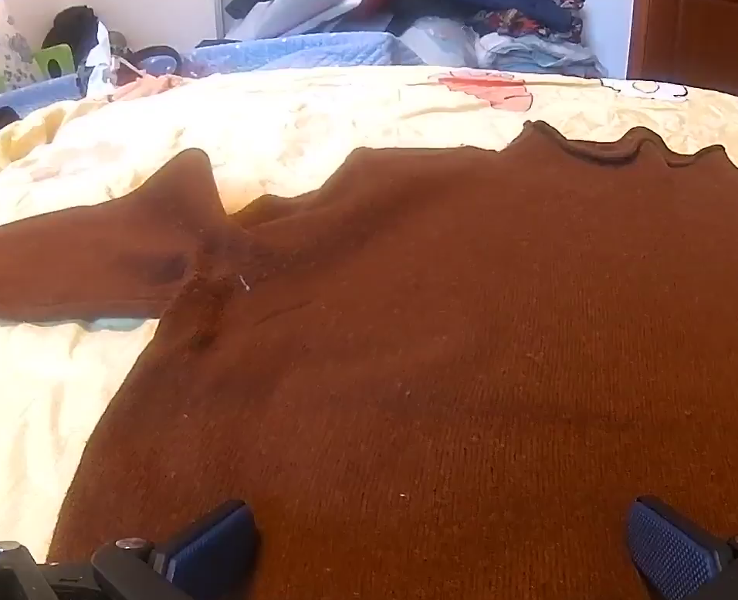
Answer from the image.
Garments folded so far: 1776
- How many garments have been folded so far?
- So far, 1776 garments have been folded.
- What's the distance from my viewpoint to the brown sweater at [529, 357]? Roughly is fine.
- 19 cm
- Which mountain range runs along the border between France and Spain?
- The Pyrenees
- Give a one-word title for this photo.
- Laundry
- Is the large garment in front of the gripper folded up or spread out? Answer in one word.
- Spread
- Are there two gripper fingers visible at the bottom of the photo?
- Yes, two gripper fingers can be seen along the bottom edge.
